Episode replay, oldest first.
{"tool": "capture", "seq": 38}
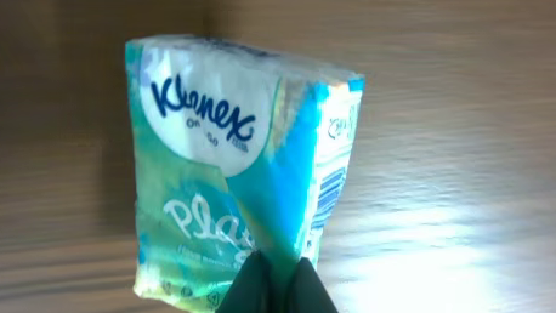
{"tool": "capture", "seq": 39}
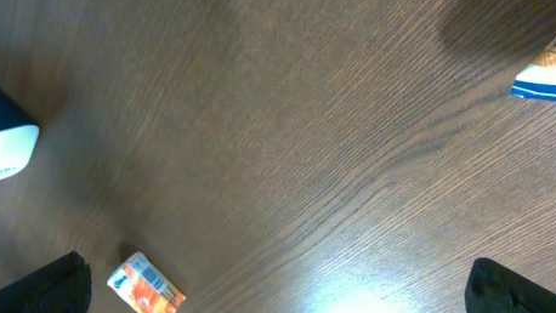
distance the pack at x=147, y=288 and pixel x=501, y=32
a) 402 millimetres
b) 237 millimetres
a

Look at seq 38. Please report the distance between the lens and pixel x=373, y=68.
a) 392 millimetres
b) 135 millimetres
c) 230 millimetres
b

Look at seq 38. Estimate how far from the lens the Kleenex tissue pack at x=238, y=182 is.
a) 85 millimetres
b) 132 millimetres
a

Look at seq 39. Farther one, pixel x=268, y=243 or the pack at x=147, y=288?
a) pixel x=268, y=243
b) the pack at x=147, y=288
b

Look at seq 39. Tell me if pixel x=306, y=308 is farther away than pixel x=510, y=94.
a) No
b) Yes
b

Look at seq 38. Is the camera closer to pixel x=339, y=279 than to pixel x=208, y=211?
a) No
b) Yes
a

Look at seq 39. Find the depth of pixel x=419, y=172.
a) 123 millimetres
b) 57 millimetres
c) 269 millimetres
c

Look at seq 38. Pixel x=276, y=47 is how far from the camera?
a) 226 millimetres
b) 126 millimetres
b

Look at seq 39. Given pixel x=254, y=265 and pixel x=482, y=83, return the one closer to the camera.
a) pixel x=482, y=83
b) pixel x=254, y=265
a

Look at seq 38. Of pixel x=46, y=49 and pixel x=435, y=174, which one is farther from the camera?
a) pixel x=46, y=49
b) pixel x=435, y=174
b

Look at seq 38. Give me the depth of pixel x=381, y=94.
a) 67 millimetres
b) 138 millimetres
b

